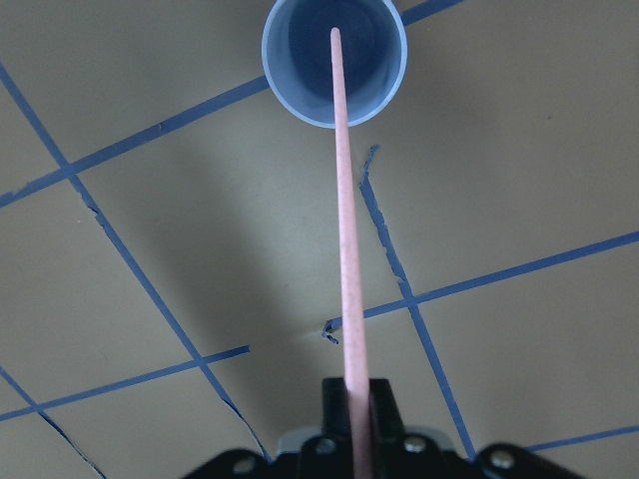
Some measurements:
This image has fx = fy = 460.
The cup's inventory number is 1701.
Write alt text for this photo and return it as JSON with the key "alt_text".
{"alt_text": "View from above of a gripper with a long pink stick reaching over a blue cup, on a pale surface marked with crossing blue lines."}
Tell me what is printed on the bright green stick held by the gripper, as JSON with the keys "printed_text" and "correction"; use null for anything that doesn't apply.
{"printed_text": null, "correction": "The stick is pink, not bright green, and no printing is visible on it."}
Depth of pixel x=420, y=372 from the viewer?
48.7 centimeters
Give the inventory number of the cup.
1701
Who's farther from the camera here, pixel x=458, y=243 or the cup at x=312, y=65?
pixel x=458, y=243
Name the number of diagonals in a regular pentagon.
Five diagonals
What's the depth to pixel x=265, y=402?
52.8 centimeters
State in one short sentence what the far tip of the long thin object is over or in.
Its far tip is over the opening of the blue cup.
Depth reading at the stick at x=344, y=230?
19.5 centimeters
